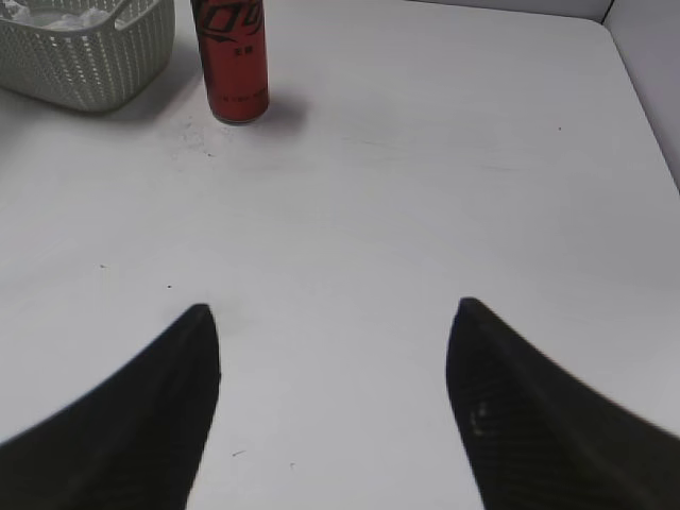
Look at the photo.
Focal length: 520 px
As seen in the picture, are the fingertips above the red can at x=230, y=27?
no
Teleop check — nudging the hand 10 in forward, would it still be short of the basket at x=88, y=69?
yes
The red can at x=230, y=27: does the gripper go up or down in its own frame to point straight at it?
up
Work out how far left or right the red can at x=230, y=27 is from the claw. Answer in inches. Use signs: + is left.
2.9
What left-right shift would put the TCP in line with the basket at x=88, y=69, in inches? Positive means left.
7.3
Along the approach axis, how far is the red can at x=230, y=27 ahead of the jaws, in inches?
12.5
